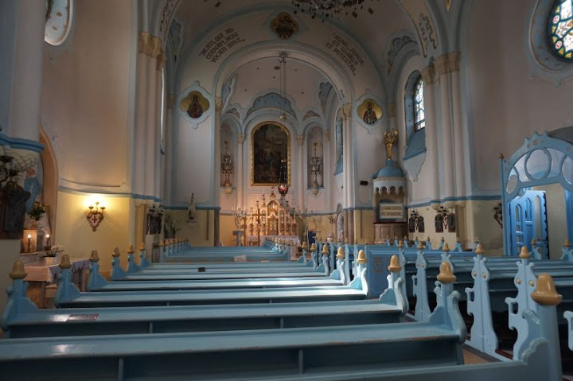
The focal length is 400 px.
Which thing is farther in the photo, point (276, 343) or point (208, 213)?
point (208, 213)

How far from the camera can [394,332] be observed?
2539 millimetres

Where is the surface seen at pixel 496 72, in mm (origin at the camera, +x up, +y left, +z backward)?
(3232, -5776, -10953)

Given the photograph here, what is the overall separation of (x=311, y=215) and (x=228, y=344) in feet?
66.7

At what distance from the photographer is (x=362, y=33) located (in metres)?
16.4

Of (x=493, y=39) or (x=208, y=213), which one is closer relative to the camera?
(x=493, y=39)

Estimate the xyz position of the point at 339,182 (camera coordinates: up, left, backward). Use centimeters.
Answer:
(42, -277, -2091)

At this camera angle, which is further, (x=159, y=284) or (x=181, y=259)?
(x=181, y=259)

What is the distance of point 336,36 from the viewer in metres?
16.7

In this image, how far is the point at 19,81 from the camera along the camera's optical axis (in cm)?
462

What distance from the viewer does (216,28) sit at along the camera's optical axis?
15883 mm

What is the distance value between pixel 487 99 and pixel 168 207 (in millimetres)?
11377

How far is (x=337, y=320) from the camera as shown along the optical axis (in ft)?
10.5

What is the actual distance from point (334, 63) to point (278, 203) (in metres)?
8.49

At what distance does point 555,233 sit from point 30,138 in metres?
10.8

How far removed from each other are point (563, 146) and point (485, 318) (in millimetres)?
4885

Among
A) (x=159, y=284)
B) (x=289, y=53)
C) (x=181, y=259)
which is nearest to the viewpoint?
(x=159, y=284)

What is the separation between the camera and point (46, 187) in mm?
7609

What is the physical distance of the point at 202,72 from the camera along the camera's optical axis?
1598cm

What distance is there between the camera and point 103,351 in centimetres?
209

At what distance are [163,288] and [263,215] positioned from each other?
56.1 feet

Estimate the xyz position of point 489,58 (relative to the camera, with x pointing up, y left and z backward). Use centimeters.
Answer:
(369, -566, -1116)

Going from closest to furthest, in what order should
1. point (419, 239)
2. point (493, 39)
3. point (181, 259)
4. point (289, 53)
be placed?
point (181, 259) → point (493, 39) → point (419, 239) → point (289, 53)
